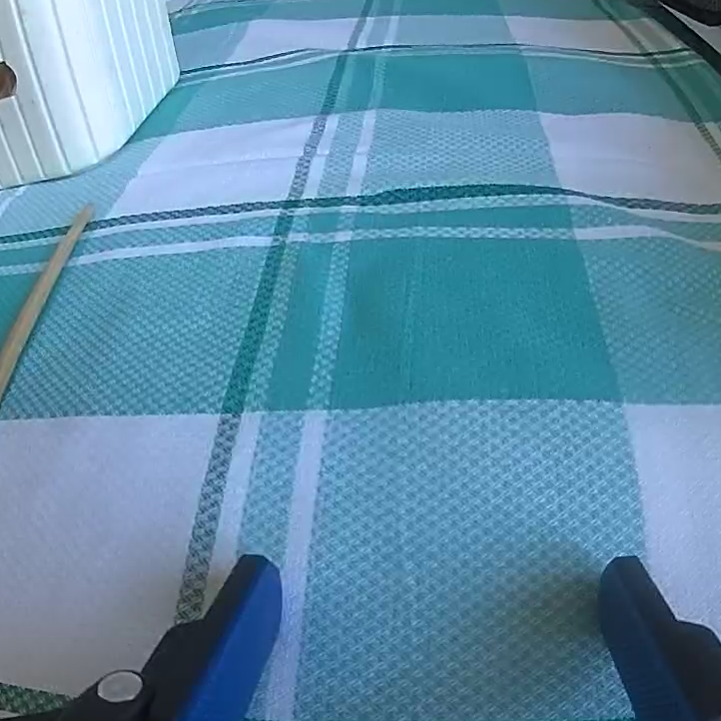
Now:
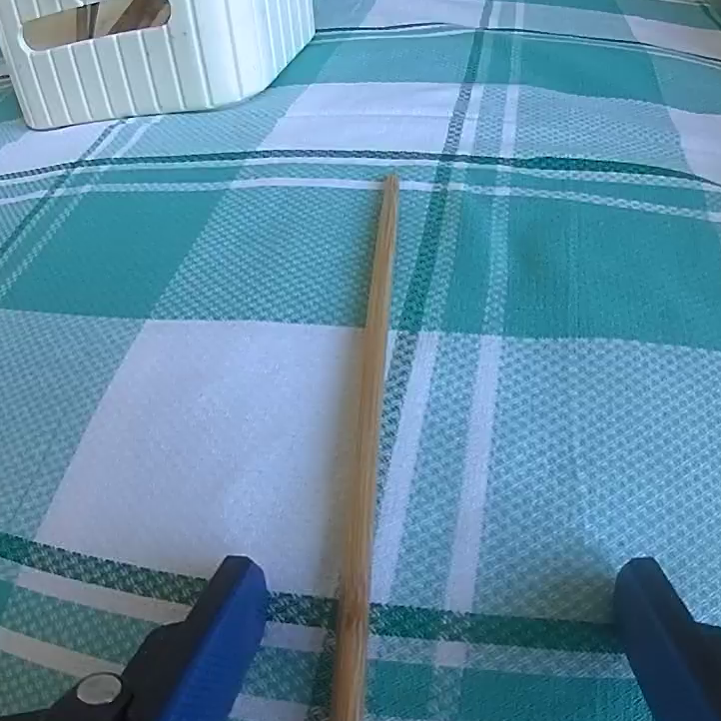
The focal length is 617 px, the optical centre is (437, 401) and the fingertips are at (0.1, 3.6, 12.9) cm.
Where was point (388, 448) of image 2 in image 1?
[208, 549]
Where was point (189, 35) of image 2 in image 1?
[37, 102]
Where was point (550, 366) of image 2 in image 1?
[378, 440]
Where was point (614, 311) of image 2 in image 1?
[453, 364]
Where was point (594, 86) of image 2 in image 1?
[461, 100]
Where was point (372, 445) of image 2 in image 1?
[193, 546]
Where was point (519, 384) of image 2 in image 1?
[344, 464]
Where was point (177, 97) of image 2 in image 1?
[36, 166]
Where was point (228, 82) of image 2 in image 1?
[82, 144]
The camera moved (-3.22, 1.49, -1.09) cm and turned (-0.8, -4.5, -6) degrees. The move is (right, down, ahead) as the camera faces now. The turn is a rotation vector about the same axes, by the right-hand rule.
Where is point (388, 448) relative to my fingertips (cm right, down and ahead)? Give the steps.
Same point in image 1: (208, 549)
Lens distortion: too large to triangulate
Estimated depth ~ 14.0 cm
Right of the camera = (x - centre x) * depth / focal length = (388 - 437) * 14.0 / 617 = -1.1 cm
Down from the camera = (y - centre y) * depth / focal length = (448 - 401) * 14.0 / 617 = 1.1 cm
From the fingertips = (right, down, depth) - fingertips = (-1.1, 1.1, 14.0) - (0.1, 3.6, 12.9) = (-1.2, -2.5, 1.1) cm
Would the fingertips close on that exact spot? no
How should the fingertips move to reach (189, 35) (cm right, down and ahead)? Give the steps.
Same point in image 1: (37, 102)
Lens distortion: too large to triangulate
Estimated depth ~ 22.6 cm
Right of the camera ~ -11.2 cm
Down from the camera ~ -16.5 cm
From the fingertips = (right, down, depth) - fingertips = (-11.2, -16.5, 22.6) - (0.1, 3.6, 12.9) = (-11.3, -20.1, 9.7) cm
Would the fingertips close on that exact spot? no
